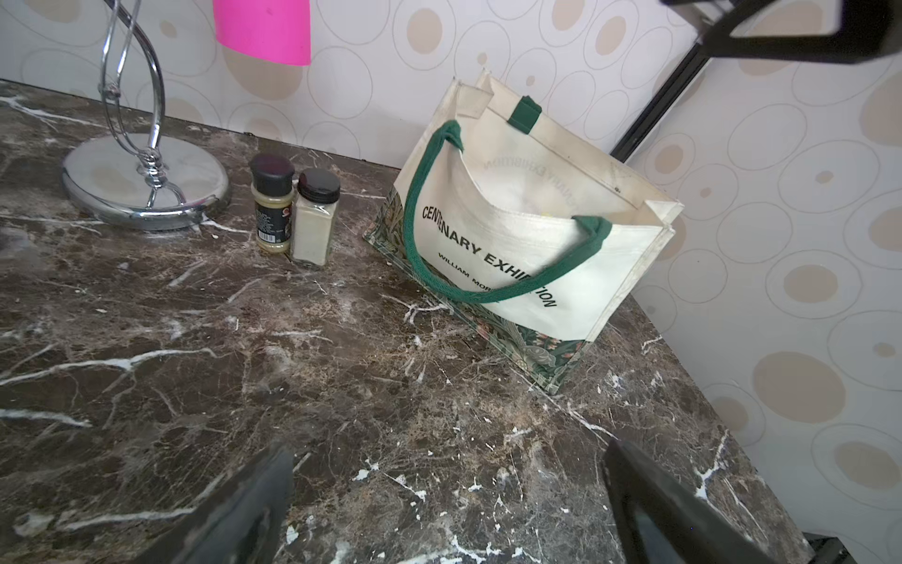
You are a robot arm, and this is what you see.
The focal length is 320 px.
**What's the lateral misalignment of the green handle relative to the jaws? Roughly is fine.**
right by 12cm

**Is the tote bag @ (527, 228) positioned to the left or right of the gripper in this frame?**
right

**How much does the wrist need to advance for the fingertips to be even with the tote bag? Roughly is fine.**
approximately 19cm

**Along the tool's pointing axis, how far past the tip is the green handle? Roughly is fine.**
approximately 19cm

